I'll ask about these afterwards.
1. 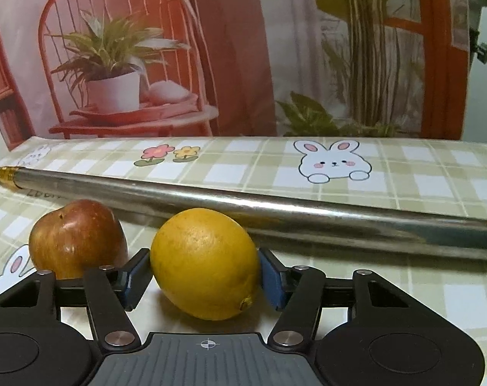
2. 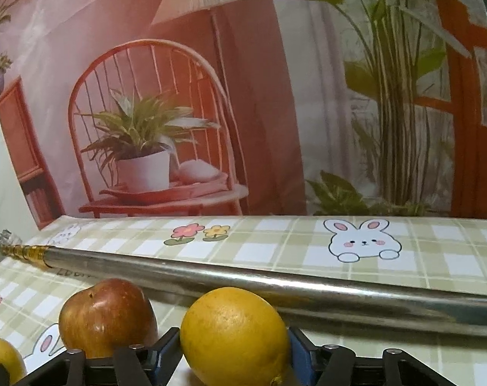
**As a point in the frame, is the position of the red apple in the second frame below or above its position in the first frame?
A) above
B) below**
B

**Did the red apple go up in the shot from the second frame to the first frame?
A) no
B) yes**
B

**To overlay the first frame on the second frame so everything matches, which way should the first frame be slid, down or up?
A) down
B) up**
A

